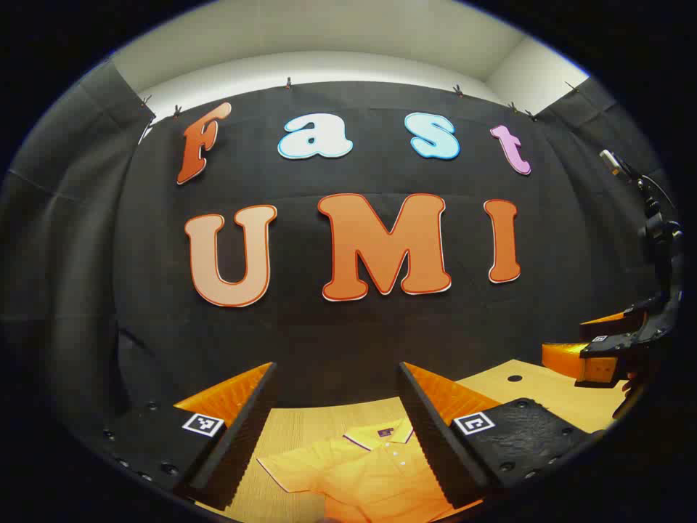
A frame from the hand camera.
| the surface at [157, 261] depth estimate | 56 cm. |
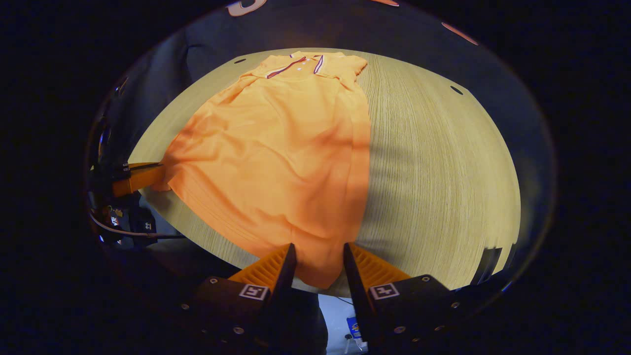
| the shirt at [281, 148] depth estimate | 17 cm. |
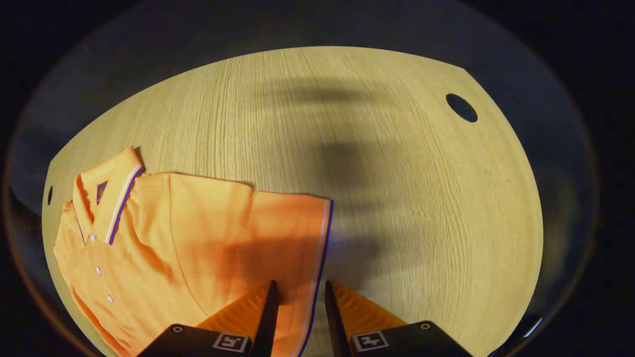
| the shirt at [197, 243] depth estimate | 12 cm. |
